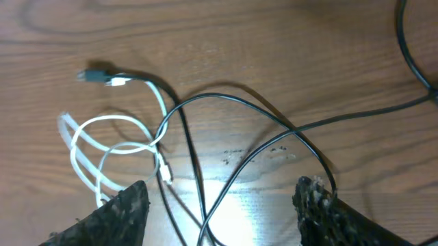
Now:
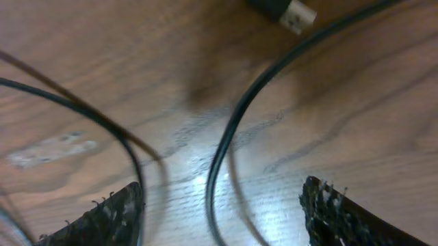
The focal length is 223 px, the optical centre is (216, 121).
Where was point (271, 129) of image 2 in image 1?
[416, 167]
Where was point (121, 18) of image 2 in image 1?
[344, 92]
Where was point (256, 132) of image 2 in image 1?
[407, 167]
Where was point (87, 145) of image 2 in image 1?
[288, 157]
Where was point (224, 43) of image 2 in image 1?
[401, 117]
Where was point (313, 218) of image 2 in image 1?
on the gripper
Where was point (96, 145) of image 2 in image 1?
[295, 158]
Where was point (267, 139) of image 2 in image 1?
[413, 172]
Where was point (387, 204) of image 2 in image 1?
out of view
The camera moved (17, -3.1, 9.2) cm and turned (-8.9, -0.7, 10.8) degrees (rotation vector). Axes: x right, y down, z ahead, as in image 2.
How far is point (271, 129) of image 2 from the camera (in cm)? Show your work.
Match in image 1: (416, 167)
Lens distortion: small
Without the rotation = (416, 167) rotated by (8.9, 0.7, -10.8) degrees = (421, 94)
Shift in x = 421 − 271 = 150 px
Pixels from centre = 421 − 216 = 205 px
Depth = (focal length × move right − pixels from centre × move ahead) / shift = (223 × 17 − 205 × 9.2) / 150 = (3791 − 1886) / 150 = 1905 / 150 = 12.7 cm
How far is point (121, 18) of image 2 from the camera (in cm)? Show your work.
Match in image 1: (344, 92)
Lens distortion: small
Without the rotation = (344, 92) rotated by (8.9, 0.7, -10.8) degrees = (342, 30)
Shift in x = 342 − 121 = 221 px
Pixels from centre = 342 − 216 = 126 px
Depth = (focal length × move right − pixels from centre × move ahead) / shift = (223 × 17 − 126 × 9.2) / 221 = (3791 − 1159.2) / 221 = 2631.8 / 221 = 11.9 cm
